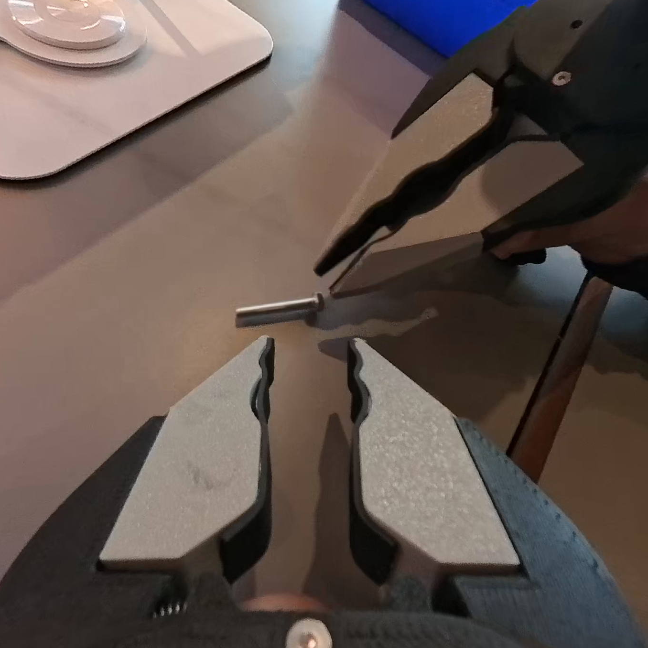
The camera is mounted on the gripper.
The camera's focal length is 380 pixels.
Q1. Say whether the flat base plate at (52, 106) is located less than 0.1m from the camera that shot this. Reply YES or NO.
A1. NO.

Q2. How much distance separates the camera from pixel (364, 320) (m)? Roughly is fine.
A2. ~0.21m.

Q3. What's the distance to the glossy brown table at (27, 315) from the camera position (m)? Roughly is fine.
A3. ~0.17m.

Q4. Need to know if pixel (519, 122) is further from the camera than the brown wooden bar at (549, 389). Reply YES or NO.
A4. NO.

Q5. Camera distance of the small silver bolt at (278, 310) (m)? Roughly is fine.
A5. ~0.20m.

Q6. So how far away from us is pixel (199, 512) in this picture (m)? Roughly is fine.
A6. ~0.07m.

